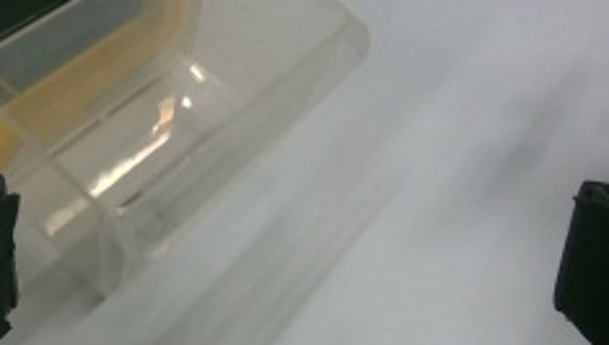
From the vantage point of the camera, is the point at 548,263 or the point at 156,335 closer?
the point at 156,335

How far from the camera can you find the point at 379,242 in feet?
0.92

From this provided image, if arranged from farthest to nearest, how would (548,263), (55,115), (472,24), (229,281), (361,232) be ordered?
(472,24) > (548,263) > (361,232) > (229,281) > (55,115)

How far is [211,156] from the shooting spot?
16.1 centimetres

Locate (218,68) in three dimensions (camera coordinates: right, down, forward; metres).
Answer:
(-0.041, -0.049, 0.267)

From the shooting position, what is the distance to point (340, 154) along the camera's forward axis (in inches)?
11.86

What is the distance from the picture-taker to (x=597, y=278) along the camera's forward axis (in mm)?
87

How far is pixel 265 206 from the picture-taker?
27.3 cm

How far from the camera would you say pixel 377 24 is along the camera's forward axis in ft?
1.19

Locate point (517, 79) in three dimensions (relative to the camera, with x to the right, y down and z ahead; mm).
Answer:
(130, -58, 369)

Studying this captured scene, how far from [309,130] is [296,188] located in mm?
37

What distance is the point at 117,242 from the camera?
0.488 ft

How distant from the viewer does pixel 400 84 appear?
34.0 cm

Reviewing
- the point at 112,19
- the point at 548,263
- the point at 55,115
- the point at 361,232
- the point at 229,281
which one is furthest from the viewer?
the point at 548,263

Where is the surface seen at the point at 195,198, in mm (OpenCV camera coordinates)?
(-32, 8, 164)

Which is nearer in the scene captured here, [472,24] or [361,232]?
[361,232]

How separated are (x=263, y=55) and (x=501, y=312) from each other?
0.539 ft

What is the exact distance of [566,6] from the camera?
42.2 centimetres

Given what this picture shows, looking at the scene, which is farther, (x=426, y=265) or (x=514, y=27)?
(x=514, y=27)

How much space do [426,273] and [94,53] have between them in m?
0.18

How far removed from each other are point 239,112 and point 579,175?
24.3 centimetres

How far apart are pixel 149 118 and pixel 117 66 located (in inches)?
1.69

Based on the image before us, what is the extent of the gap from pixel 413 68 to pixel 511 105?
2.46 inches
